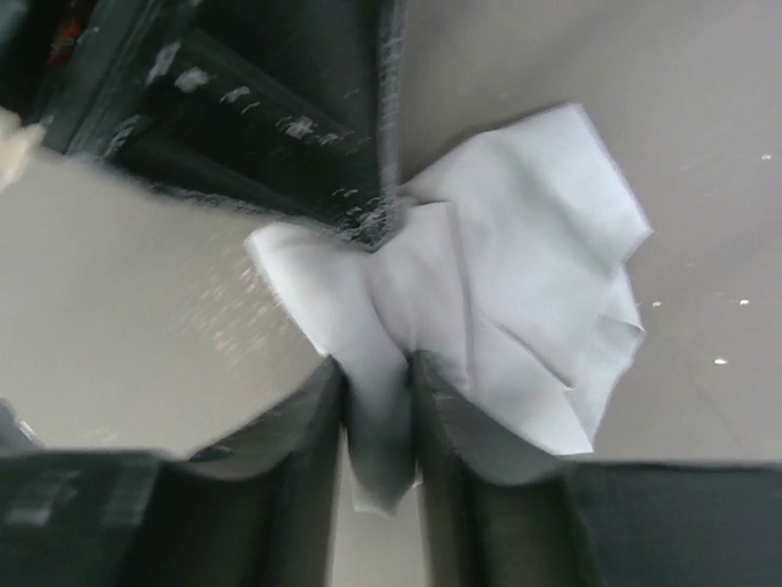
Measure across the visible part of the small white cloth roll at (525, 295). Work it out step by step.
True size ≈ 9.6 cm
Endpoints: (346, 372), (632, 251)
Size in pixels = sqrt((632 - 346)^2 + (372 - 251)^2) = 311 px
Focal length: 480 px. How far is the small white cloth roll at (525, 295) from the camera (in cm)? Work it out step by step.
Depth = focal length * true size / size in pixels = 480 * 9.6 / 311 = 14.8 cm
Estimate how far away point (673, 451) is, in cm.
16.2
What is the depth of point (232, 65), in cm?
8.2
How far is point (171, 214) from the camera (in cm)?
14.8
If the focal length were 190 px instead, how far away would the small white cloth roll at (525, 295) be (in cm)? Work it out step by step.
Depth = focal length * true size / size in pixels = 190 * 9.6 / 311 = 5.9 cm
